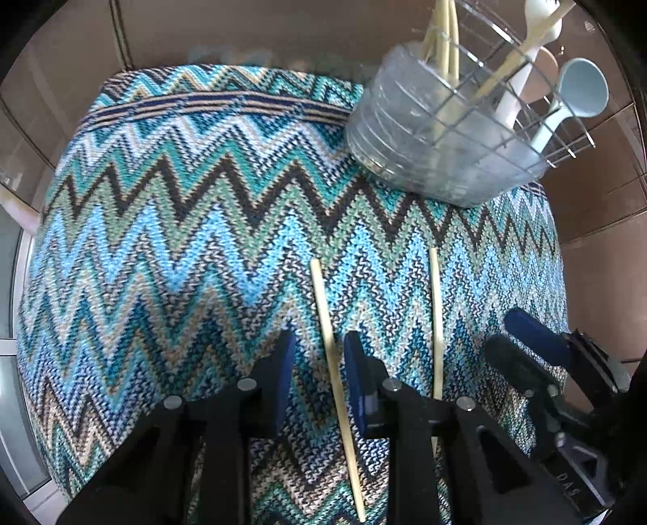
Input: Next, the distance between the point at (472, 89) and the point at (202, 368). [millimetres]
Output: approx 190 mm
Input: Find the depth of the point at (382, 194). [millimetres]
Output: Close to 165 mm.
Input: Does the gap between the lens and the point at (202, 368) exceed 60 mm? Reply YES or NO.
Output: YES
Input: Is the distance from the camera to the point at (457, 338) smaller than the distance from the camera to the point at (376, 87)? Reply YES or NO.
Output: NO
Input: how about the point at (195, 398), is it farther than 55 mm from the camera
Reply YES or NO.
Output: YES
Input: Tell me the distance from the camera to the point at (316, 226). [millimetres]
Output: Close to 146 mm.
Input: Checking: how far is the point at (472, 89) from my camera right now, in millimetres?
Output: Maybe 71 mm.
